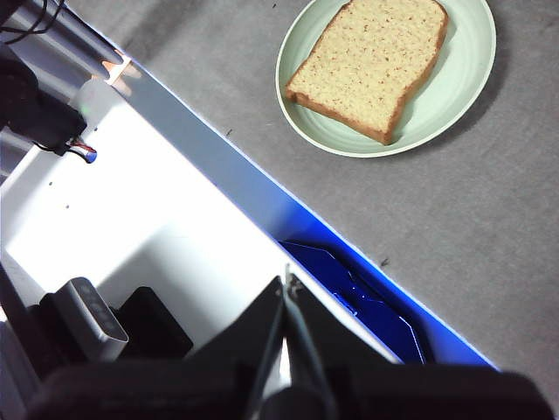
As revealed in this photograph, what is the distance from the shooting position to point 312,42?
0.409 m

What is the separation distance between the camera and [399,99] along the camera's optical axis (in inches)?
13.71

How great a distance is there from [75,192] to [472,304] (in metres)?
0.456

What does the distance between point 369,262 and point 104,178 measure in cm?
33.1

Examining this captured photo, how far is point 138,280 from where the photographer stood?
42.7 centimetres

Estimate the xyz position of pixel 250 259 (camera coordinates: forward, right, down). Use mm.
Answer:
(387, -36, 50)

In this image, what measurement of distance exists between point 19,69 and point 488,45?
0.448 meters

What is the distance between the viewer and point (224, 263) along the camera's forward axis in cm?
39.6

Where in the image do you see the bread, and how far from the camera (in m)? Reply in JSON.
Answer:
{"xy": [371, 61], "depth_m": 0.367}

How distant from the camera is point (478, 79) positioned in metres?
0.336

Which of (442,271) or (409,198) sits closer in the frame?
(442,271)

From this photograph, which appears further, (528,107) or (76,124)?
(76,124)

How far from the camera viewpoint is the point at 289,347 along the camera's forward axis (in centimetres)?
11.3

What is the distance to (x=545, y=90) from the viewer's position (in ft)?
1.065

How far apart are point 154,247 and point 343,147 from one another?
9.05 inches

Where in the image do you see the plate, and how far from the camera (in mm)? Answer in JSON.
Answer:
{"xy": [458, 92], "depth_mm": 348}

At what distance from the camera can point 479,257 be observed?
12.37 inches

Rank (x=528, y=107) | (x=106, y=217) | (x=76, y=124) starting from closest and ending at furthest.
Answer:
(x=528, y=107) → (x=106, y=217) → (x=76, y=124)

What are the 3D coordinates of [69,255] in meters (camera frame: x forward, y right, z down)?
(0.472, -0.258, 0.056)
